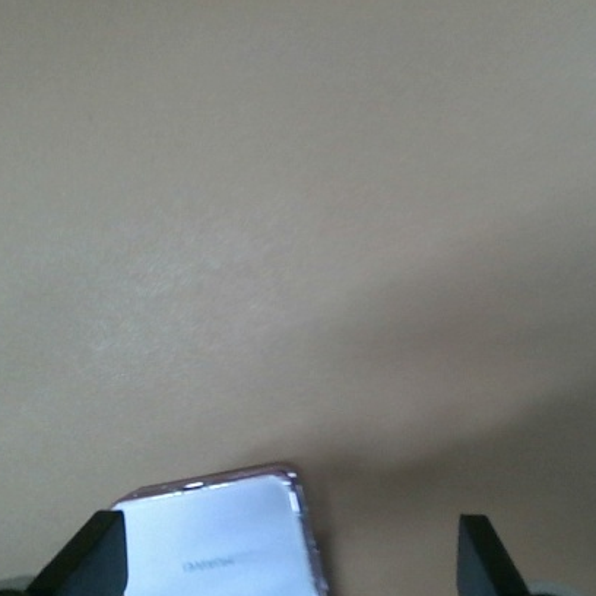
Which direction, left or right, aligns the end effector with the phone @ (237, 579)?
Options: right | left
left
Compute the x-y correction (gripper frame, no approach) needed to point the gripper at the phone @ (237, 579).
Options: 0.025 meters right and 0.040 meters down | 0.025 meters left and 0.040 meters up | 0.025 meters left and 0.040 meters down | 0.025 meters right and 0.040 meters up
0.025 meters left and 0.040 meters down
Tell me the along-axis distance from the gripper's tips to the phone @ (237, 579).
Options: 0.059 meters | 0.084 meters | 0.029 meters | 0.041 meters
0.041 meters
